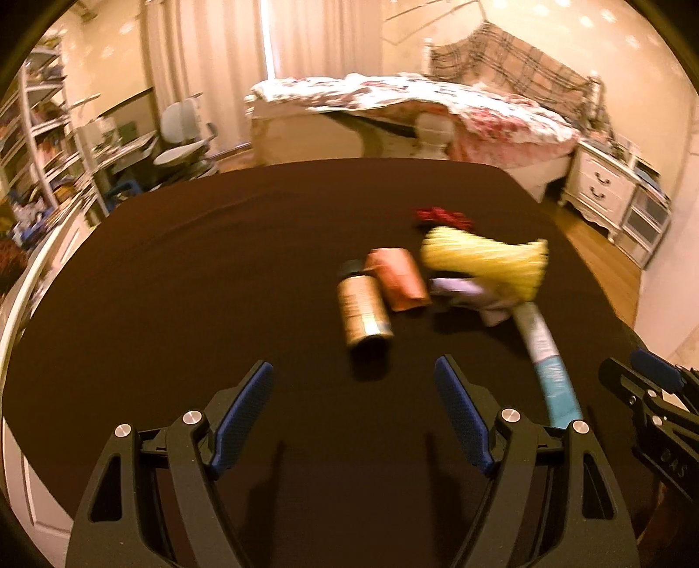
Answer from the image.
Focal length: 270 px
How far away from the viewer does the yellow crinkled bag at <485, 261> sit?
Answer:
~6.2 inches
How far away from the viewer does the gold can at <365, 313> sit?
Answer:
~6.1 inches
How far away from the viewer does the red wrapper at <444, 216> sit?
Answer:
~8.9 inches
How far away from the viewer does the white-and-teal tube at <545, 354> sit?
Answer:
~5.3 inches
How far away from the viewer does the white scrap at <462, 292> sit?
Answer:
~6.3 inches
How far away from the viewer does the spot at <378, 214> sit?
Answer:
~10.3 inches
